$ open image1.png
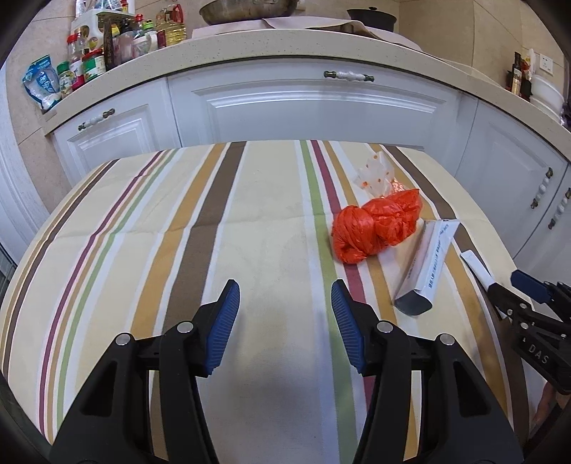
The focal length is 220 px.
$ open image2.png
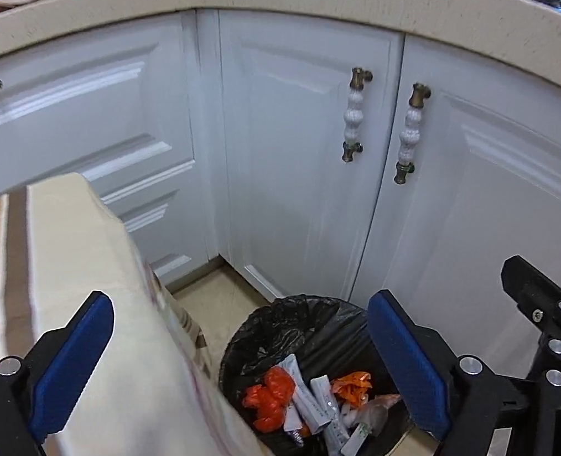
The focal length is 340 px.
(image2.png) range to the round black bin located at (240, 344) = 46.9 centimetres
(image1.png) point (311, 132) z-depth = 48.9 centimetres
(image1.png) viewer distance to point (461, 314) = 13.8 centimetres
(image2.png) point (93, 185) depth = 56.9 centimetres
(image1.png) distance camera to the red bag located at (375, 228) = 16.2 centimetres
